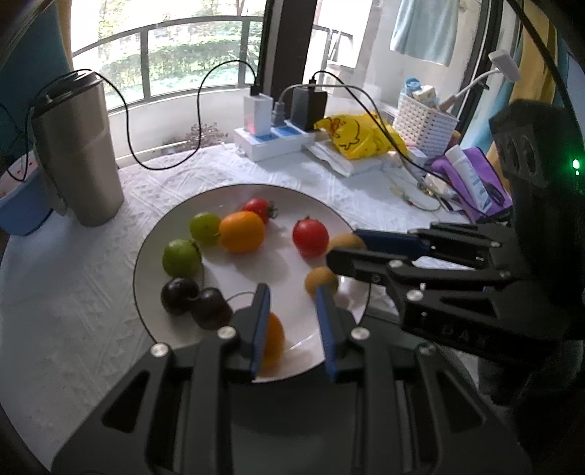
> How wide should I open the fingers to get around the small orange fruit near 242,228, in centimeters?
Something like 3.5 cm.
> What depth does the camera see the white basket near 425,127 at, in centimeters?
Maybe 30.8 cm.
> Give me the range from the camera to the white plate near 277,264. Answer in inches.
It's roughly 7.2 in from the lens.
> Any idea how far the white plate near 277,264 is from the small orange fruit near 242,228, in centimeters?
About 4.2 cm apart.
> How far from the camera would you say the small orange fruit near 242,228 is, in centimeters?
16.8 cm, roughly.
